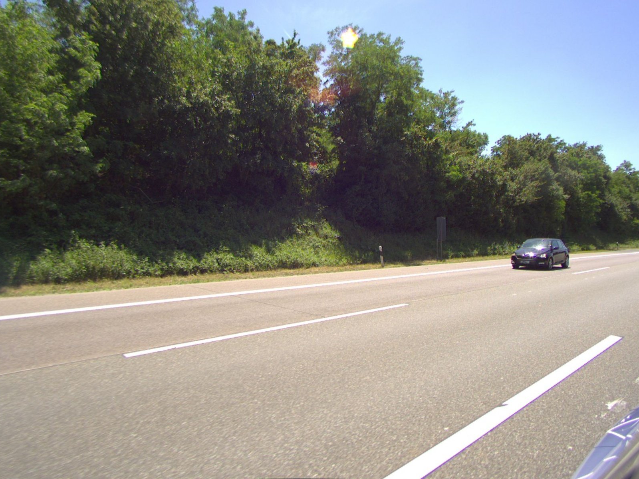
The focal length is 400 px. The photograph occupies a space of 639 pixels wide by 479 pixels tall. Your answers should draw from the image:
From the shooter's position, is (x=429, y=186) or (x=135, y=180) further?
(x=429, y=186)

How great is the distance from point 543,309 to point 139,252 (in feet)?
43.2

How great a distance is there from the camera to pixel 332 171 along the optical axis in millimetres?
32424

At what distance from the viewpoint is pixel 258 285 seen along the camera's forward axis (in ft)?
38.5

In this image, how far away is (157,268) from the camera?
47.3ft

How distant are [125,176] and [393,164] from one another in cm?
1720

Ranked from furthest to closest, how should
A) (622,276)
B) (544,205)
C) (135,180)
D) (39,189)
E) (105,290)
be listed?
(544,205), (135,180), (622,276), (39,189), (105,290)

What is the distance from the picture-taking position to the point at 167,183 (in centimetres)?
1921

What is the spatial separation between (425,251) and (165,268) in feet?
58.9

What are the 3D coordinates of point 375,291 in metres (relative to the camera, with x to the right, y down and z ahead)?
(1.49, 1.33, 10.73)

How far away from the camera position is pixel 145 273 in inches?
550

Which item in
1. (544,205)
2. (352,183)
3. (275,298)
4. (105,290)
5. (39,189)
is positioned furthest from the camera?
(544,205)

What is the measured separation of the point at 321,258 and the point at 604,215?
60335 millimetres

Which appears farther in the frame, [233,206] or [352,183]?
[352,183]

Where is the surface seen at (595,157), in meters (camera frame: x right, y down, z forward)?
(44.81, -12.78, 66.39)

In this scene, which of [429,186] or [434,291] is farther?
[429,186]

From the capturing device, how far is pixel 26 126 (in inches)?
482

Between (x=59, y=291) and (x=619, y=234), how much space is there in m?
85.2

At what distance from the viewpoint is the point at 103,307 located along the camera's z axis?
8.11 m

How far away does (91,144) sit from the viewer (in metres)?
16.0

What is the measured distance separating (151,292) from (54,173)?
664 centimetres

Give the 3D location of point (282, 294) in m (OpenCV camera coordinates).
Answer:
(-0.94, 1.34, 9.99)

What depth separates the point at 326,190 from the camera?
2893cm
